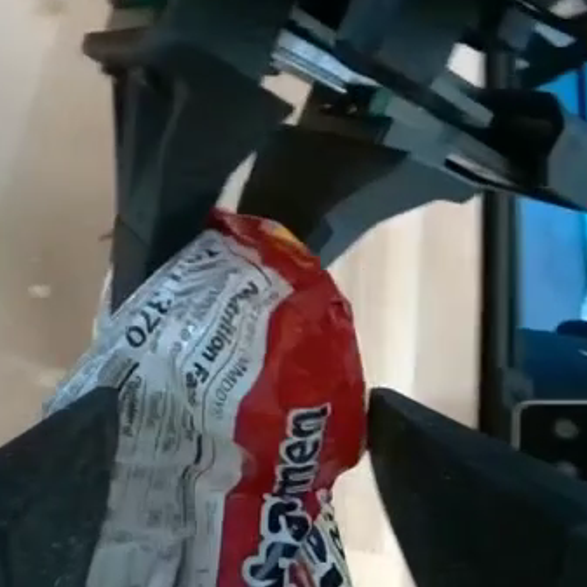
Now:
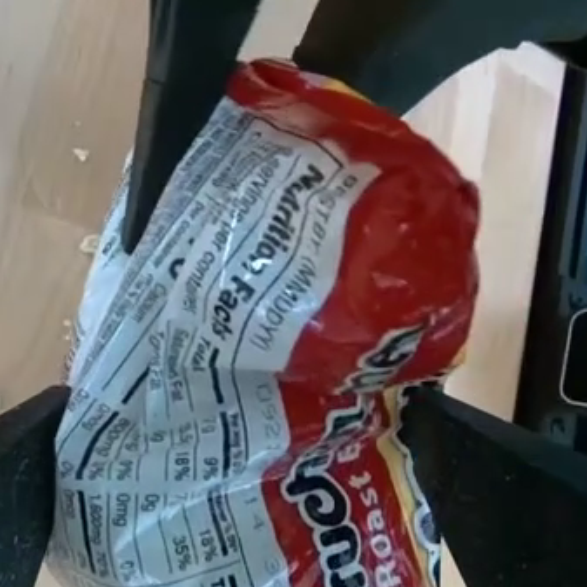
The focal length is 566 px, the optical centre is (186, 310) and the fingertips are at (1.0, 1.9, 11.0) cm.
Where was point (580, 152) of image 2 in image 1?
[503, 235]
